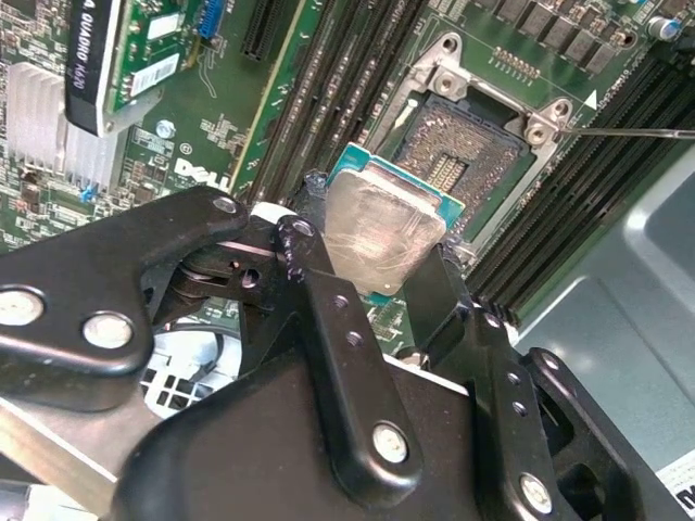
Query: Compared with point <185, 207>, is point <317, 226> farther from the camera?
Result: yes
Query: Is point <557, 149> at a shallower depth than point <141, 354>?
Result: no
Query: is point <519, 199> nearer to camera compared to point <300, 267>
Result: no
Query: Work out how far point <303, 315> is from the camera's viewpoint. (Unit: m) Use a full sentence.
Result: The range from the camera to point <303, 315> is 0.085 metres.
